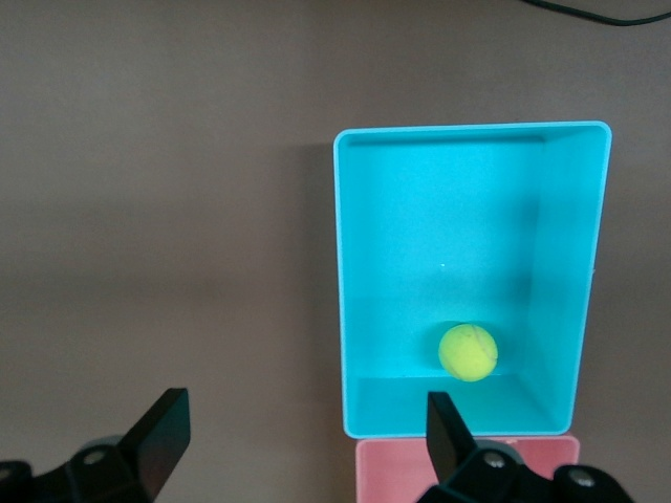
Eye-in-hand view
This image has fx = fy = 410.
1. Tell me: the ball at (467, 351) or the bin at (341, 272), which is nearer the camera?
bin
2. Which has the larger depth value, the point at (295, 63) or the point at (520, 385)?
point at (520, 385)
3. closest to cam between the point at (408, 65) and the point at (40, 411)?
point at (408, 65)
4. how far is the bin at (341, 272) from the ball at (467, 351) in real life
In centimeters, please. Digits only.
18.4
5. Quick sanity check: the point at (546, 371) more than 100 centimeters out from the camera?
no
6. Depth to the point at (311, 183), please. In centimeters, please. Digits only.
46.5
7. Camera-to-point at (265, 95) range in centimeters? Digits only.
44.1
